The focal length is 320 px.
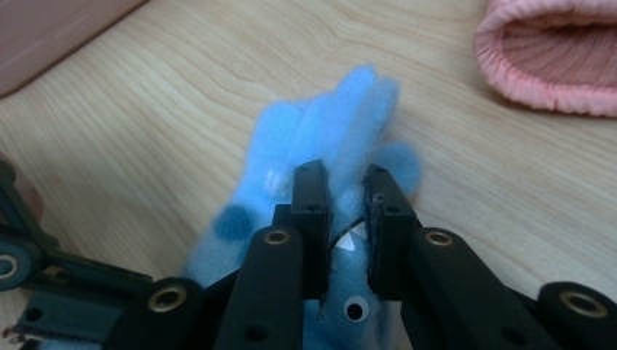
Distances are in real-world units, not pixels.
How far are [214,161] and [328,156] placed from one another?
0.225 ft

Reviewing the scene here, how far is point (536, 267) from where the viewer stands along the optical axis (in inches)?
3.87

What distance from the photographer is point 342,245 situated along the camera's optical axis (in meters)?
0.081

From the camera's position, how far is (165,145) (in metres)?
0.154

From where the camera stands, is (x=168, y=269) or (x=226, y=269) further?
(x=168, y=269)

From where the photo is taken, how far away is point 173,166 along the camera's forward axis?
146 mm

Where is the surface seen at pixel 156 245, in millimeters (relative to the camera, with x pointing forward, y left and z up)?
(128, 62, -29)

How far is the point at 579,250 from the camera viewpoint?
98 millimetres

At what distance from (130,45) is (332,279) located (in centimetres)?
20.2

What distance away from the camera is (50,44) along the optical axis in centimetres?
19.7

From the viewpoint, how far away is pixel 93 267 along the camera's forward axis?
72 mm

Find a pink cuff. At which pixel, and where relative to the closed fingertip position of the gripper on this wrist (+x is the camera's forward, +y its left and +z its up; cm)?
[553, 59], offset (-0.3, -7.7, 4.7)

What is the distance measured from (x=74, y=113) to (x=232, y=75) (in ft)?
0.312

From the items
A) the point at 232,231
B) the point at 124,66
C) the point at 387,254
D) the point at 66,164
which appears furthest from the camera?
the point at 124,66

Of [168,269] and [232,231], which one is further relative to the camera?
[168,269]

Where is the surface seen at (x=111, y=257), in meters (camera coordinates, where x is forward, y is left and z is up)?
(0.130, 0.081, -0.034)

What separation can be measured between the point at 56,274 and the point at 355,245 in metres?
0.073

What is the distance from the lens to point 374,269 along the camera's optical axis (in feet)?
0.245
